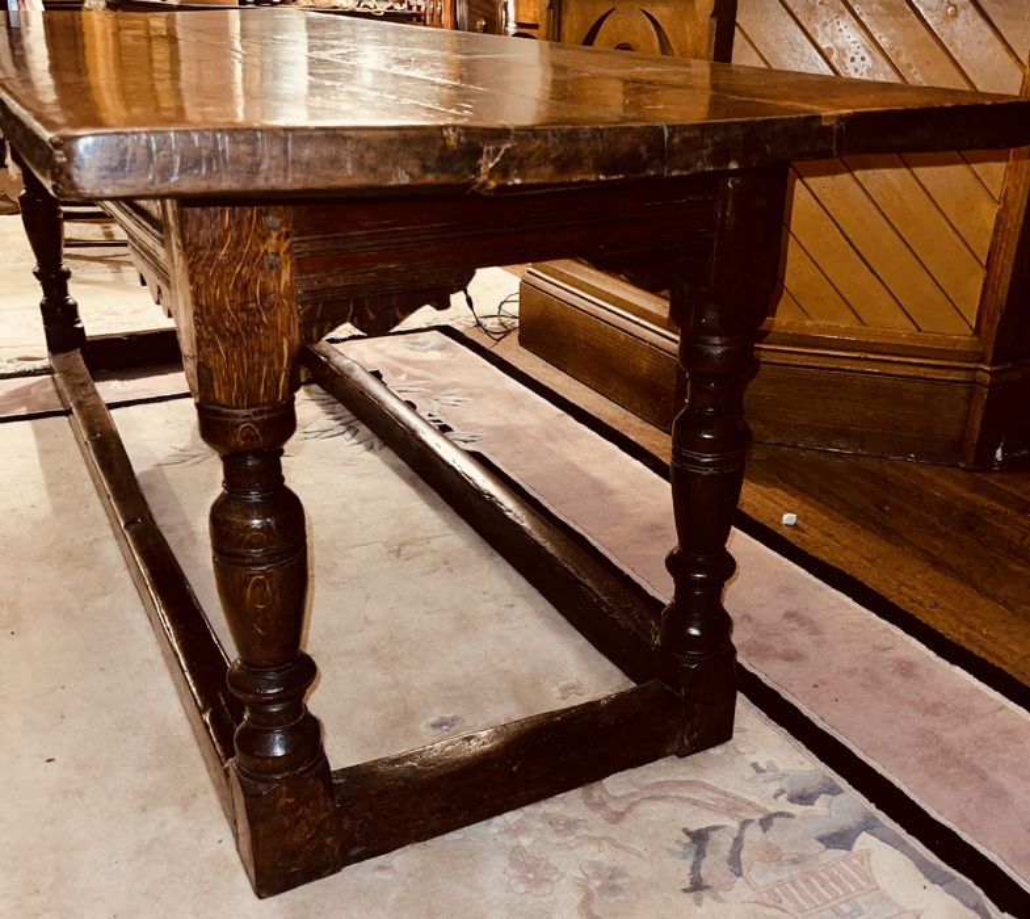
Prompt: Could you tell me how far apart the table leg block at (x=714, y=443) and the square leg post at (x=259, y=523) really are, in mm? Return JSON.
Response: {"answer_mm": 571}

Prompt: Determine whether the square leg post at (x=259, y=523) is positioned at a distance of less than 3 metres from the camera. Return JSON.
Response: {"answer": true}

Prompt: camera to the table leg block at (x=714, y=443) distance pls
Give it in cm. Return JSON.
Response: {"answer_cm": 198.5}

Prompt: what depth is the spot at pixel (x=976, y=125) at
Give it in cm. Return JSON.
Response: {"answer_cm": 178.7}

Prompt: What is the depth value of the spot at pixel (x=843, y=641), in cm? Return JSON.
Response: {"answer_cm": 234.3}

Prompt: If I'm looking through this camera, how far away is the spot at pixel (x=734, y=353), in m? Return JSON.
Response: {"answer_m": 1.949}

